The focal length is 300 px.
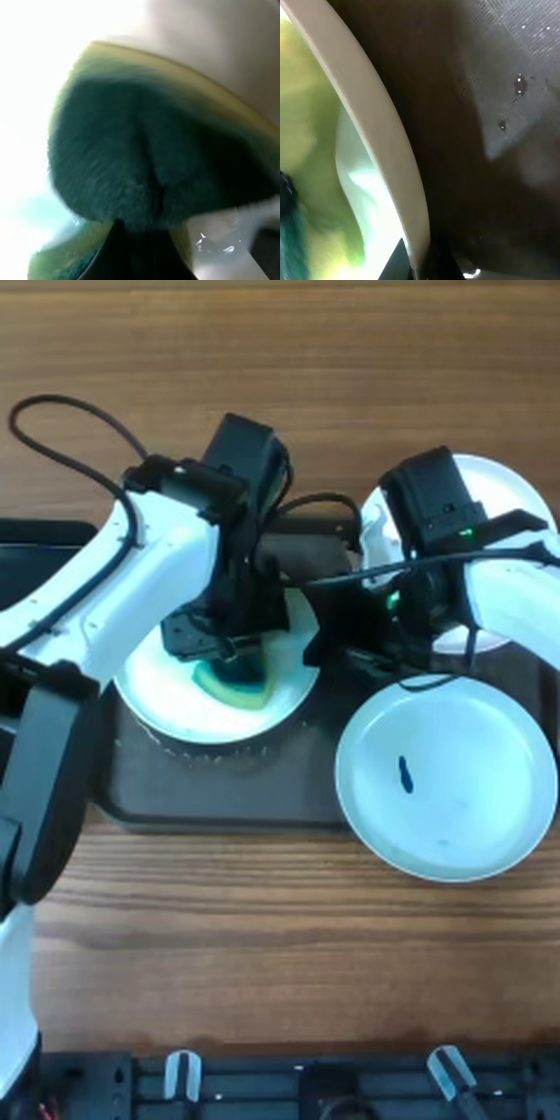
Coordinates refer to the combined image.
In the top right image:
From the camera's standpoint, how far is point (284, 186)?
11.1 centimetres

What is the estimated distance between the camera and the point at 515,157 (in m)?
0.066

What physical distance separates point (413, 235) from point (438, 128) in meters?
0.029

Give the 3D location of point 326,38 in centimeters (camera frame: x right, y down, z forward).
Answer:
(-2.2, -2.4, 6.9)

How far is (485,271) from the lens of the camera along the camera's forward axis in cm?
8.6

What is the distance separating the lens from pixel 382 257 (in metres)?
0.113

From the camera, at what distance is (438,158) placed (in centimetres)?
8.2

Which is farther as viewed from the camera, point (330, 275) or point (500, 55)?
point (330, 275)

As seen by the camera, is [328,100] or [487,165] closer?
[487,165]

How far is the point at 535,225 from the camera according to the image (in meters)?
0.069

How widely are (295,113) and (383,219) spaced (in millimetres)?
47

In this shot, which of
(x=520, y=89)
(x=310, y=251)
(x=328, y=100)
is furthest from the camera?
(x=310, y=251)

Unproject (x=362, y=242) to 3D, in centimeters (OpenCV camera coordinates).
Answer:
(-2.3, 4.1, 11.8)

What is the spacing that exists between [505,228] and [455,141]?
0.026 metres

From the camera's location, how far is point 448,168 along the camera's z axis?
8.1cm

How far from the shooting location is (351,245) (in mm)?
118

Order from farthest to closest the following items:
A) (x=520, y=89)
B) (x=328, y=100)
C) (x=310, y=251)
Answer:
1. (x=310, y=251)
2. (x=328, y=100)
3. (x=520, y=89)

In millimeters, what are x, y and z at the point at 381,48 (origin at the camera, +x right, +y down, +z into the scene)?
(-10, -25, 81)

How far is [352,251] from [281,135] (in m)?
0.054

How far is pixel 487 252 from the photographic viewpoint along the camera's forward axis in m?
0.083

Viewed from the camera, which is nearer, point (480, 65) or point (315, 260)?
point (480, 65)
